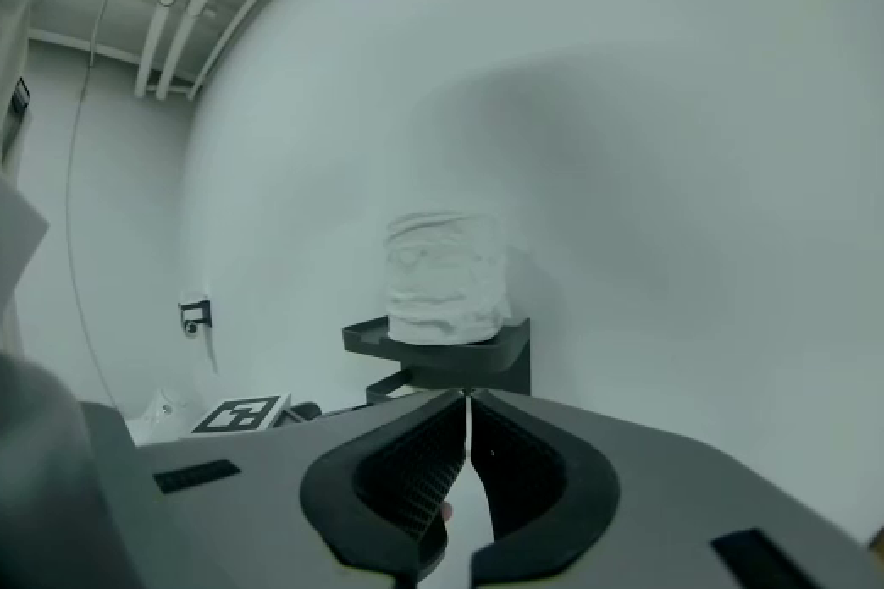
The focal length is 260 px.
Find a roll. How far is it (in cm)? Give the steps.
Location: (442, 275)
Endpoints: (451, 210), (451, 344)
Size in pixels = 344 − 210 = 134 px
True size ≈ 9.7 cm
Depth = focal length × true size ÷ size in pixels = 260 × 9.7 ÷ 134 = 18.8 cm
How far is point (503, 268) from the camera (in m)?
0.25
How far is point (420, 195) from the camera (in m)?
0.29
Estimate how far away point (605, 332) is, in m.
0.22
